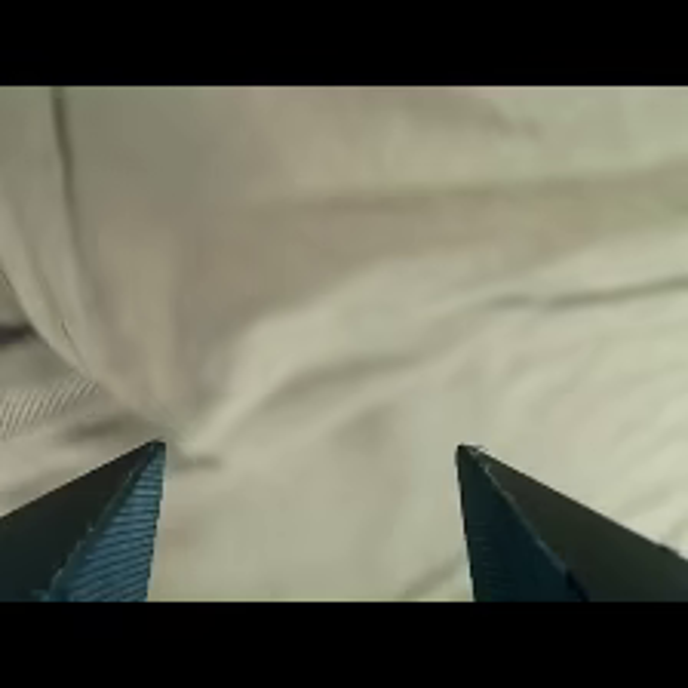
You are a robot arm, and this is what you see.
Which is nearer in depth, the point at (277, 511) or the point at (299, 299)? Reply in plain English. Answer: Looks like the point at (299, 299).
How far is it from the point at (277, 511) over to the point at (686, 238)? Reply in plain English. Answer: Best guess: 0.182 m.
I'm trying to figure out if the point at (90, 109) or the point at (244, 299) is closer to the camera. Which? Reply in plain English. Answer: The point at (90, 109) sits closer.
So how far is the point at (299, 299) from the point at (342, 363)? Reply in plain English. Answer: About 0.030 m apart.
Distance of the point at (686, 238) from the lens? Reply in plain English. Answer: Roughly 0.276 m.
